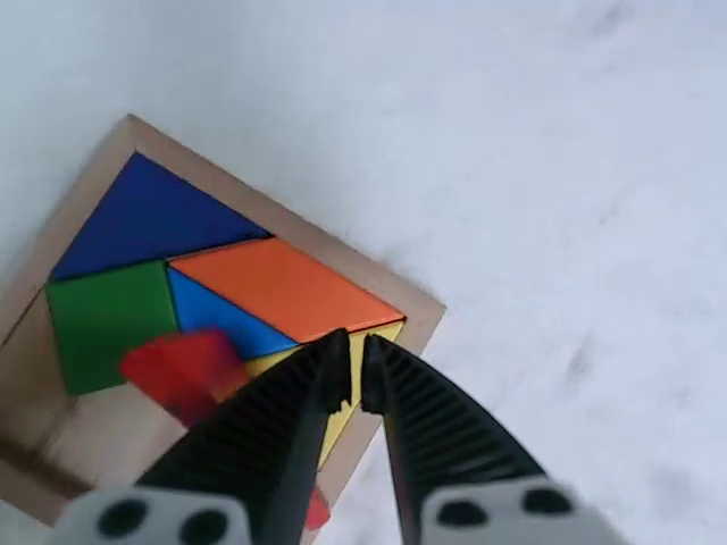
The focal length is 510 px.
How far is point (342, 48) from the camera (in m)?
0.200
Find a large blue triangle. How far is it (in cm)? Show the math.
Position in the image: (141, 216)
Edge pixels: (139, 153), (161, 258)
Size in pixels = sqrt((161 - 139)^2 + (258 - 153)^2) = 107 px
Physical size ≈ 3.8 cm
Depth = focal length * physical size / size in pixels = 510 * 3.8 / 107 = 18.1 cm
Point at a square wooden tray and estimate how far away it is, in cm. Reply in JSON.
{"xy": [342, 260], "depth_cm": 18.6}
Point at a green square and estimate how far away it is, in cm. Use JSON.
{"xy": [107, 324], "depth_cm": 17.5}
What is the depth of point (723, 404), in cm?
20.4
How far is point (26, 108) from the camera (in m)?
0.183
